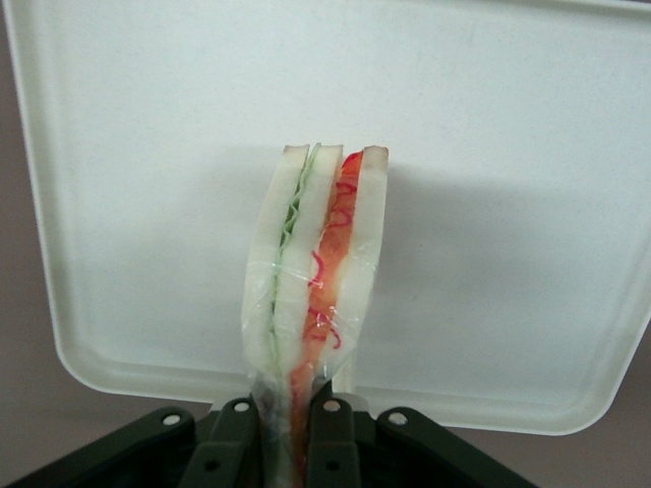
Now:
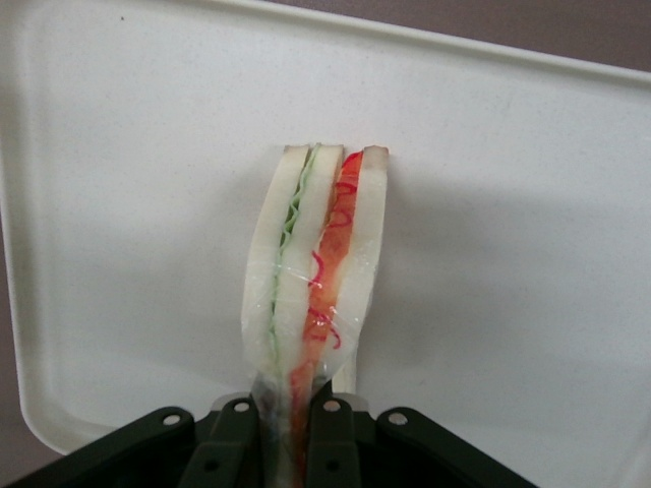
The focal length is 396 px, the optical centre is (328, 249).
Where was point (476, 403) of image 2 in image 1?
[464, 312]
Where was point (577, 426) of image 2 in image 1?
[552, 326]
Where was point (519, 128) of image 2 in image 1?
[483, 57]
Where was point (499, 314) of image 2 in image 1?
[478, 228]
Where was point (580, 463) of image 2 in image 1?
[557, 360]
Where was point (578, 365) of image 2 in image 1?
[549, 270]
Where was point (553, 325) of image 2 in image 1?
[526, 235]
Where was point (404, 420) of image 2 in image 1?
on the gripper
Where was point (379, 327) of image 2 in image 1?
hidden
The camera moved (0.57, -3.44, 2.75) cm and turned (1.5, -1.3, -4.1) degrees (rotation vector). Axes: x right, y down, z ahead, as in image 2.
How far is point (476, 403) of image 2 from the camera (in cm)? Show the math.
In image 1: (464, 312)
Lens distortion: small
Corrected for the turn = (464, 312) rotated by (-1.5, 1.3, 4.1) degrees = (470, 333)
Parallax in y = 333 - 403 = -70 px
Pixels from centre = 333 - 249 = 84 px
Depth = (focal length * move down - pixels from centre * move ahead) / parallax = (396 * (-3.44) - 84 * 2.75) / (-70) = (-1362.24 - 231) / (-70) = -1593.24 / (-70) = 22.8 cm
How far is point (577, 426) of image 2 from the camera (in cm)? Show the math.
In image 1: (552, 326)
Lens distortion: small
Corrected for the turn = (552, 326) rotated by (-1.5, 1.3, 4.1) degrees = (559, 354)
Parallax in y = 354 - 426 = -72 px
Pixels from centre = 354 - 249 = 105 px
Depth = (focal length * move down - pixels from centre * move ahead) / parallax = (396 * (-3.44) - 105 * 2.75) / (-72) = (-1362.24 - 288.75) / (-72) = -1650.99 / (-72) = 22.9 cm
